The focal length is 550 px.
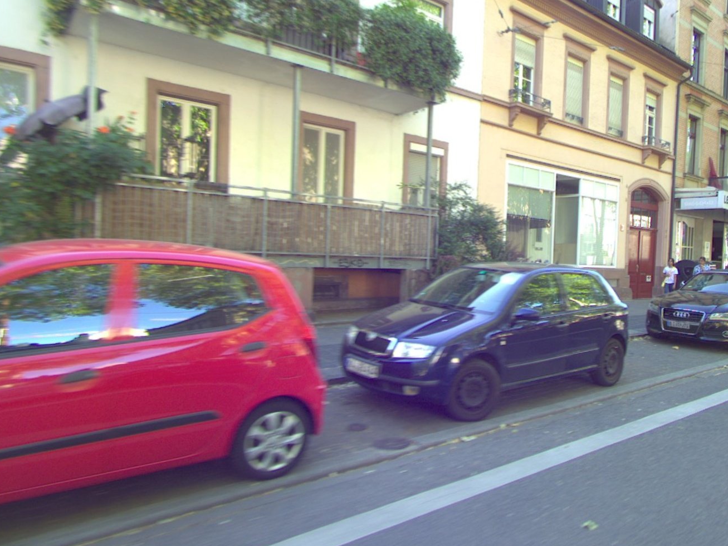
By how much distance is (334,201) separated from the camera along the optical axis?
9.73 metres

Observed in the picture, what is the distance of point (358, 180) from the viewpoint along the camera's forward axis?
1174 cm

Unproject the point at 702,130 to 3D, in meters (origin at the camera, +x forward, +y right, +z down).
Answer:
(20.66, 13.48, -5.46)

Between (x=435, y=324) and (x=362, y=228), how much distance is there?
5017 millimetres

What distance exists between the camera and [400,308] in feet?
19.4

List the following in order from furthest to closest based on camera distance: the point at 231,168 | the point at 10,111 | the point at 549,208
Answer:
the point at 549,208 > the point at 231,168 > the point at 10,111

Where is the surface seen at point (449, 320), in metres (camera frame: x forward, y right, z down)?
(5.32, 0.84, 0.44)

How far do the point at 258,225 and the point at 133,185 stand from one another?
1846 mm

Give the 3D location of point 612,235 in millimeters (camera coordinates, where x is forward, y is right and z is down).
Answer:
(17435, 8172, -1173)

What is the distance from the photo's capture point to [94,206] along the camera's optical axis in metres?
7.70

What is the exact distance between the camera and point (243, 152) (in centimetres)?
1032

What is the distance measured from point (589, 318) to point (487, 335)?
5.57 ft

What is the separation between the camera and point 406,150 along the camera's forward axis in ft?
40.6

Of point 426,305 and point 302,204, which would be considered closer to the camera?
point 426,305

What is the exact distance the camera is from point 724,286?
11018mm

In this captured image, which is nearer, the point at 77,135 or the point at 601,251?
the point at 77,135

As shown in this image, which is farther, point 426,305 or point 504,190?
point 504,190

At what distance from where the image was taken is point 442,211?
1309 cm

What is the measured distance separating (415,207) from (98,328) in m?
8.67

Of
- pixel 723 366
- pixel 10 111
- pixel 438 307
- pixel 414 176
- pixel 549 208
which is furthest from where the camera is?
pixel 549 208

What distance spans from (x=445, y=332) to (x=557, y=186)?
13641 mm

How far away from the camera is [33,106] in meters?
8.61

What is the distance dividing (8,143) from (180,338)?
544cm
